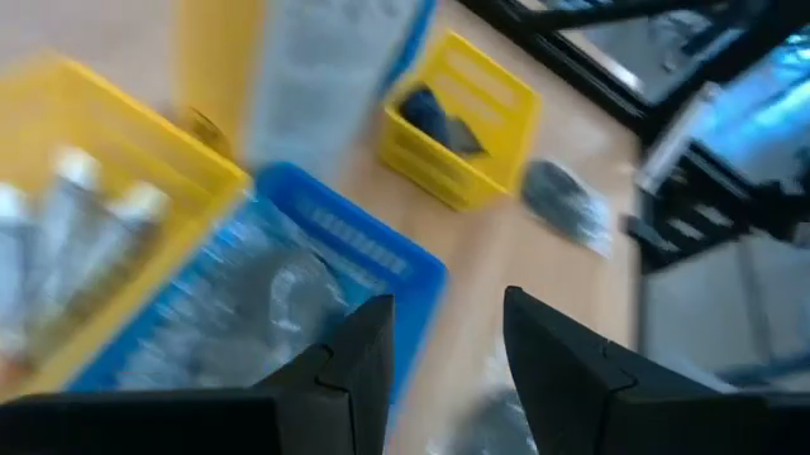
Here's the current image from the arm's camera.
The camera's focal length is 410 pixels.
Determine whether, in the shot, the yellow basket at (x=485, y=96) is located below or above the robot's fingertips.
Above.
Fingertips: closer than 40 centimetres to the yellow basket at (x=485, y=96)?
Yes.
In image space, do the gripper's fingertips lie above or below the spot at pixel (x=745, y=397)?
Above.
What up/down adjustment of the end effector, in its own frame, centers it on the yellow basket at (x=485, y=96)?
Up by 4.4 centimetres.
